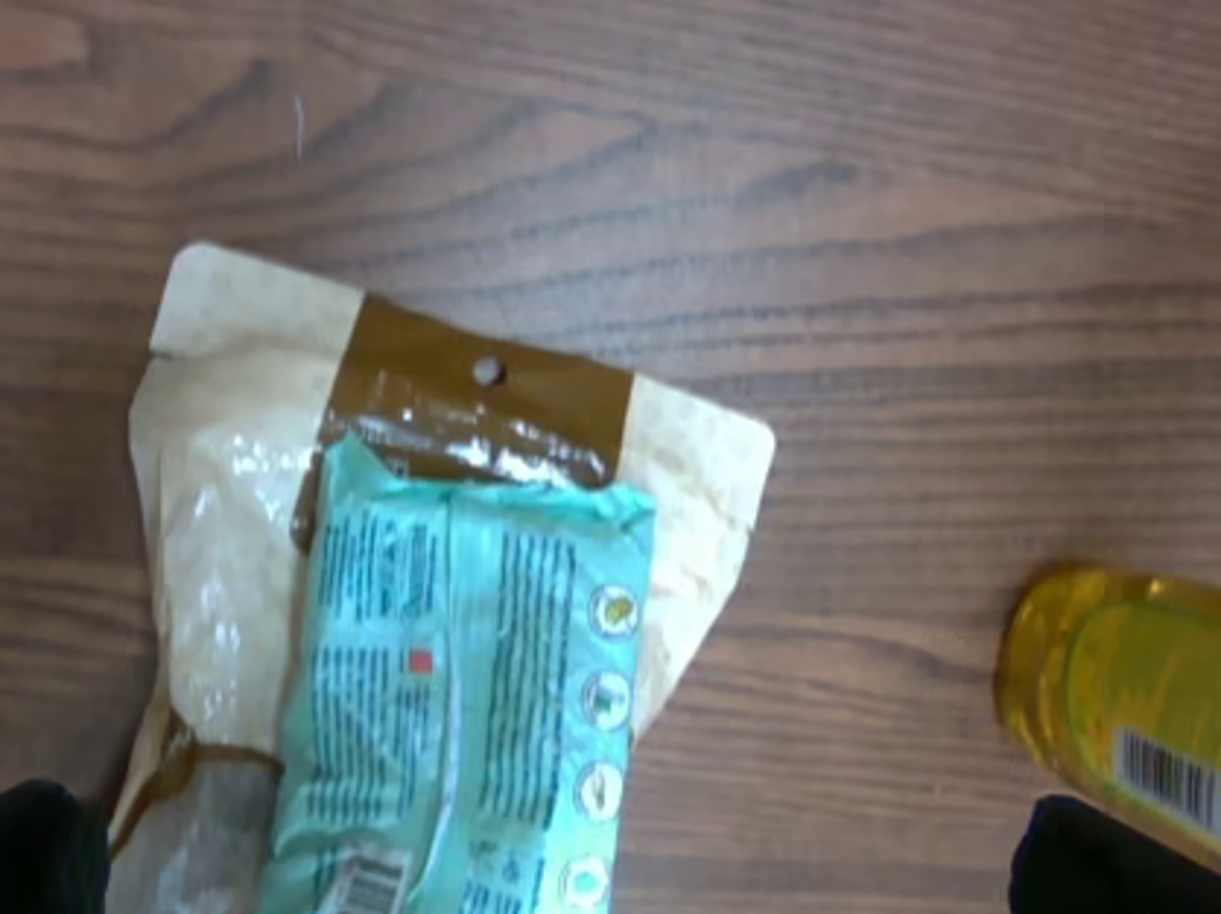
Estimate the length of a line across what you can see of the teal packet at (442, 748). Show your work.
Physical size: about 7.3 cm
Edge pixels: (285, 730), (625, 770)
Size in the image = sqrt((625 - 285)^2 + (770 - 730)^2) = 342 px
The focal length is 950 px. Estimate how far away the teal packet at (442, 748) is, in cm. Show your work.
Distance from the camera = focal length * physical size / size in the image = 950 * 7.3 / 342 = 20.3 cm
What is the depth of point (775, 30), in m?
0.24
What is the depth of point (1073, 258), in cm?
25.9
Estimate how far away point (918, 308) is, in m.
0.25
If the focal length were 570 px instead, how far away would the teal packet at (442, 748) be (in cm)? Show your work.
Distance from the camera = focal length * physical size / size in the image = 570 * 7.3 / 342 = 12.2 cm
